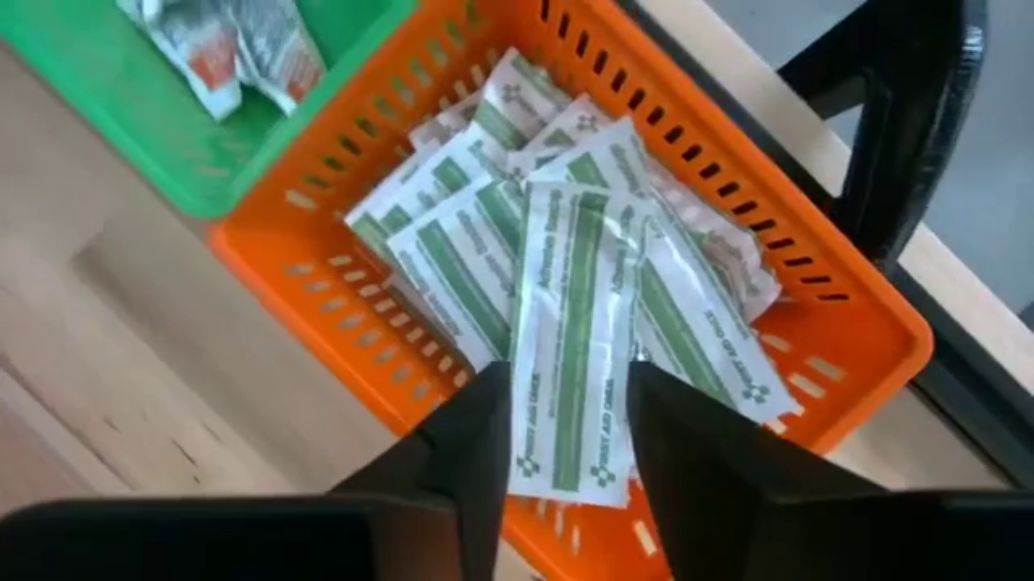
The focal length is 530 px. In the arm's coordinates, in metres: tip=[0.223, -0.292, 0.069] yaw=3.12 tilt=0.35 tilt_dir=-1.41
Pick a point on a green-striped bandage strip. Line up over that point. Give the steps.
Green-striped bandage strip: pixel (564, 349)
Going straight down, the gripper lands at: (574, 358)
Error right in the picture ≈ -0.003 m
Error up in the picture ≈ 0.002 m
Picture right, in the arm's axes = (cos(yaw), sin(yaw)) = (cos(3.12), sin(3.12)) = (-1.000, 0.022)
Picture up, in the arm's axes = (-sin(yaw), cos(yaw)) = (-0.022, -1.000)
Move = error right · picture right + error up · picture up = -0.003 · (-1.000, 0.022) + 0.002 · (-0.022, -1.000) = (0.003, -0.002) m
Goal = tip + move = (0.223, -0.292) + (0.003, -0.002) = (0.226, -0.294) m
Distance to move = √(0.003² + (-0.002)²) = 0.004 m
Lined up before the move (within 0.02 m)? 0.004 < 0.02, so yes
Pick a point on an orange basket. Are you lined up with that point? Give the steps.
Orange basket: pixel (840, 349)
Going straight down, the gripper lands at: (574, 358)
Error right in the picture ≈ 0.072 m
Error up in the picture ≈ 0.003 m
Picture right, in the arm's axes = (cos(yaw), sin(yaw)) = (cos(3.12), sin(3.12)) = (-1.000, 0.022)
Picture up, in the arm's axes = (-sin(yaw), cos(yaw)) = (-0.022, -1.000)
Move = error right · picture right + error up · picture up = 0.072 · (-1.000, 0.022) + 0.003 · (-0.022, -1.000) = (-0.072, -0.001) m
Goal = tip + move = (0.223, -0.292) + (-0.072, -0.001) = (0.151, -0.293) m
Distance to move = √((-0.072)² + (-0.001)²) = 0.072 m
Lined up (within 0.02 m)? 0.072 ≥ 0.02, so no
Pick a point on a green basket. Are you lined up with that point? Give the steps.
Green basket: pixel (178, 137)
Going straight down, the gripper lands at: (574, 358)
Error right in the picture ≈ -0.110 m
Error up in the picture ≈ 0.060 m
Picture right, in the arm's axes = (cos(yaw), sin(yaw)) = (cos(3.12), sin(3.12)) = (-1.000, 0.022)
Picture up, in the arm's axes = (-sin(yaw), cos(yaw)) = (-0.022, -1.000)
Move = error right · picture right + error up · picture up = -0.110 · (-1.000, 0.022) + 0.060 · (-0.022, -1.000) = (0.109, -0.062) m
Goal = tip + move = (0.223, -0.292) + (0.109, -0.062) = (0.332, -0.354) m
Distance to move = √(0.109² + (-0.062)²) = 0.125 m
Lined up (within 0.02 m)? 0.125 ≥ 0.02, so no
